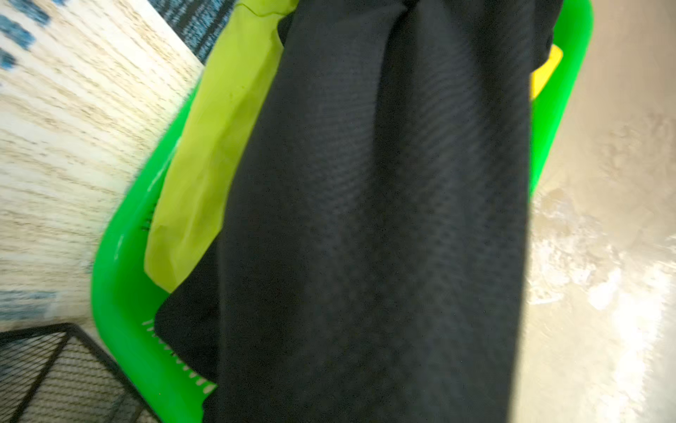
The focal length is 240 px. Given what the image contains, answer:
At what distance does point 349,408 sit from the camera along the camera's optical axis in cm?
5.1

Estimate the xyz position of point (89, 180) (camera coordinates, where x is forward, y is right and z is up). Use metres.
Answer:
(0.168, -0.173, 0.017)

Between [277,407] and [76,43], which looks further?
[76,43]

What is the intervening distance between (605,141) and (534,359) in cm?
19.0

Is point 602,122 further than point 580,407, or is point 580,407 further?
point 602,122

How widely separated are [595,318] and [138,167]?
0.38m

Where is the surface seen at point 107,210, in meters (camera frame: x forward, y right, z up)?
(0.185, -0.176, -0.003)

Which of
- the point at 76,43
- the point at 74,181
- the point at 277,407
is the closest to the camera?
the point at 277,407

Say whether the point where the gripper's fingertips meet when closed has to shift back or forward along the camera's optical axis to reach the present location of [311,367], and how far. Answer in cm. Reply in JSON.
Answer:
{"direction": "back", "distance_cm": 3.9}

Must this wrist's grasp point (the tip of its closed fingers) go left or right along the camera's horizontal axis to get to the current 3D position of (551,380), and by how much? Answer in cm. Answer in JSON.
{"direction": "right", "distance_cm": 16.5}

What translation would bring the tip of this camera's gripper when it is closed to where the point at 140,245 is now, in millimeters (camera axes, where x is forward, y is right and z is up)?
(98, -156, 21)

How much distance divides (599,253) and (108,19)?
1.258 feet

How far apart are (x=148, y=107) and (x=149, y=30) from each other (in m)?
0.05

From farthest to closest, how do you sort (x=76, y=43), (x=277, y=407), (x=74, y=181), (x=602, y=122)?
1. (x=602, y=122)
2. (x=74, y=181)
3. (x=76, y=43)
4. (x=277, y=407)

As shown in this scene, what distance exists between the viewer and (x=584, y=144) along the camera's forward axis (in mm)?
215

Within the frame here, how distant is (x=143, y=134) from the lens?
18.4 cm

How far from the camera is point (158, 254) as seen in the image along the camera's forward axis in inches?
6.59

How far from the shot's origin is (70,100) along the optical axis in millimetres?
144

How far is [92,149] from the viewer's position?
0.16 metres

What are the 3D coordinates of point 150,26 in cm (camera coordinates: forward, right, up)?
(16.1, -12.4, 11.5)

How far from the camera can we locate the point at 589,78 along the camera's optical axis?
0.753 feet

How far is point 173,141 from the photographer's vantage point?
0.639 ft

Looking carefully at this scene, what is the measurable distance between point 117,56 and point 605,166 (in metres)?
0.39

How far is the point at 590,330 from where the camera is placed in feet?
0.59

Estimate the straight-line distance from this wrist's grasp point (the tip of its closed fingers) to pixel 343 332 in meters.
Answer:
0.04

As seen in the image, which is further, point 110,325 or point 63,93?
point 110,325

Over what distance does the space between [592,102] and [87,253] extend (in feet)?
1.50
